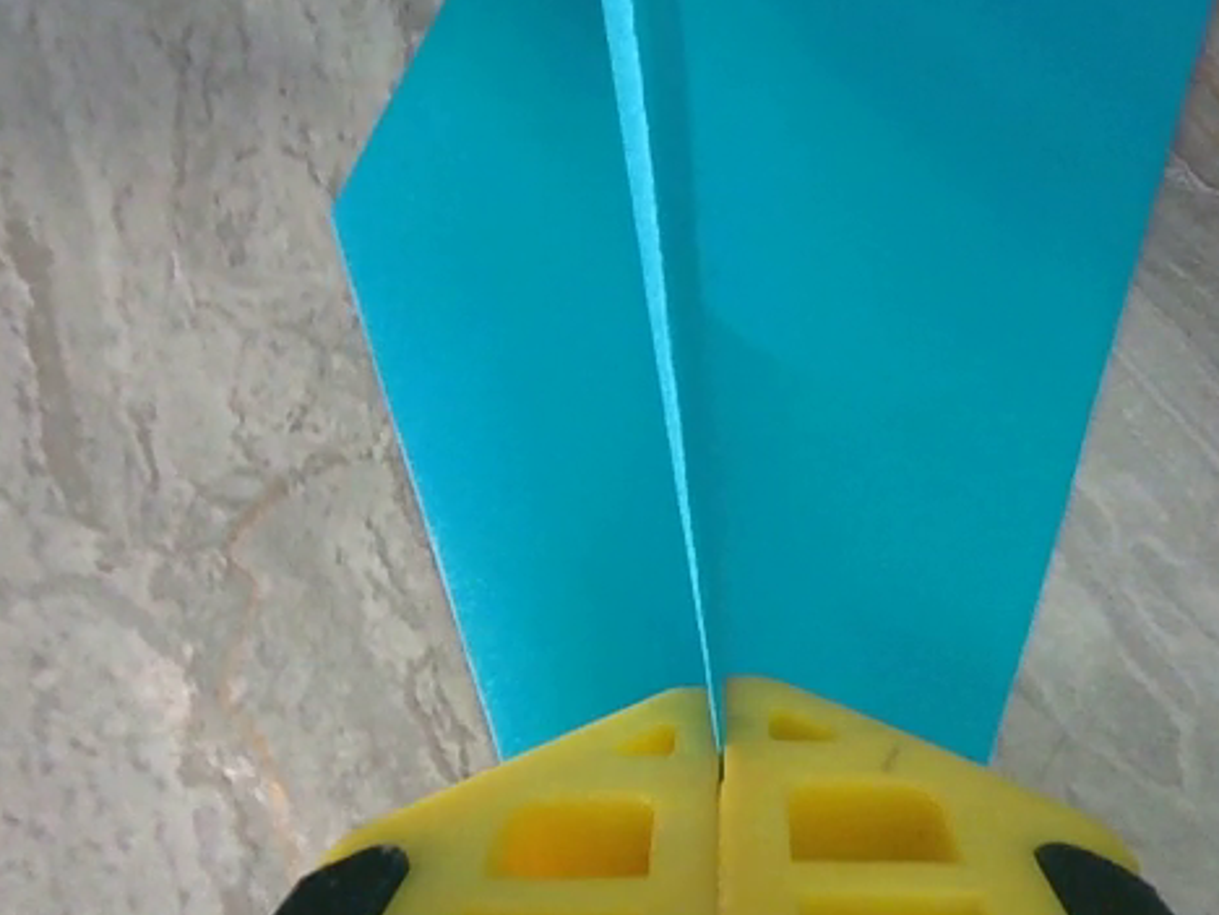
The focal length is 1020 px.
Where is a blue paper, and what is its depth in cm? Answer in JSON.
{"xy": [894, 22], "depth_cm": 13.2}
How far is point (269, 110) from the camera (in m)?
0.141
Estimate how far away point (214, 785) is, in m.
0.113
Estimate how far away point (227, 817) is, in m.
0.112
